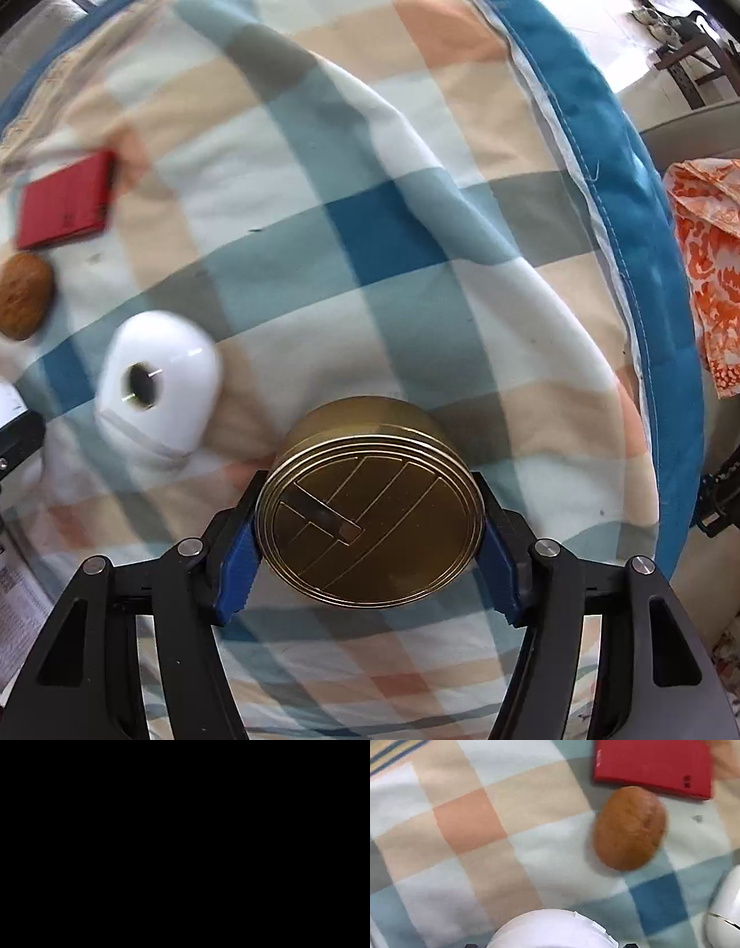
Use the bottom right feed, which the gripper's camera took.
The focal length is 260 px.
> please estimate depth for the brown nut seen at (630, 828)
approx. 10.4 cm
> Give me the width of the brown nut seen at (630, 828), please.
approx. 3.1 cm
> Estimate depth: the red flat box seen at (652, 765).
approx. 11.2 cm
